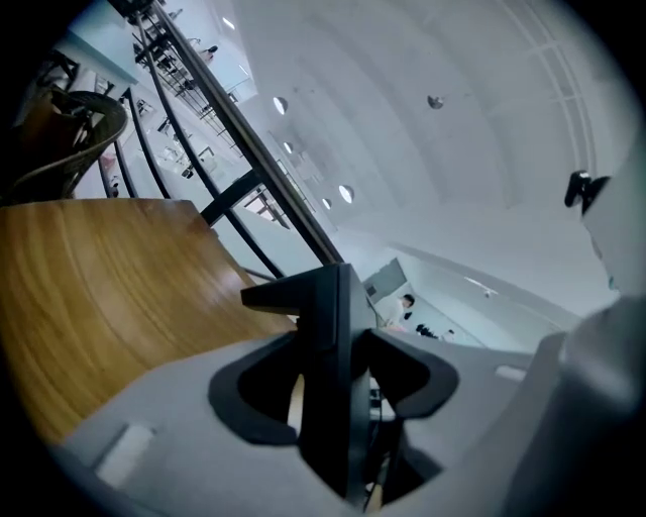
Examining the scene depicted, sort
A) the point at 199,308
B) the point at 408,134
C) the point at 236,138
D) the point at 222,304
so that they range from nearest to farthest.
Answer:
the point at 199,308
the point at 222,304
the point at 236,138
the point at 408,134

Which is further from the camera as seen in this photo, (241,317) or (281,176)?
(281,176)

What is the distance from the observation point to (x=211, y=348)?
25.1 cm

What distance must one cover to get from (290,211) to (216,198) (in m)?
0.296

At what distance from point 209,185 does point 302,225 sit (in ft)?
1.523

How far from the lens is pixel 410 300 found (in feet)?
8.705

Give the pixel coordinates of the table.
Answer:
[92, 294]

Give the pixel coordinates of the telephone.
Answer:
(328,365)

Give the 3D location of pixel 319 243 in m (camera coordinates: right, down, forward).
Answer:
(-0.030, -0.060, 0.652)

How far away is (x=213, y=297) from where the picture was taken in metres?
0.351

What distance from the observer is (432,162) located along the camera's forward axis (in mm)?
2604

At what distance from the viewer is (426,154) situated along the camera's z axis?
262.8 cm

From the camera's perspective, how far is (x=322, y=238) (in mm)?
651

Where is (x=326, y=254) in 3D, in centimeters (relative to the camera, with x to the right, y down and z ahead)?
(0.0, -1.2, 67.0)

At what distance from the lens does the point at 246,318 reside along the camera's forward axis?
0.432m

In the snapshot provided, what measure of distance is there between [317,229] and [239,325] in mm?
458

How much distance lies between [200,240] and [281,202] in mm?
337

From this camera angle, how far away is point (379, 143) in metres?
3.411

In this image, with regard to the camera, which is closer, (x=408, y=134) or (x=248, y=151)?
(x=248, y=151)
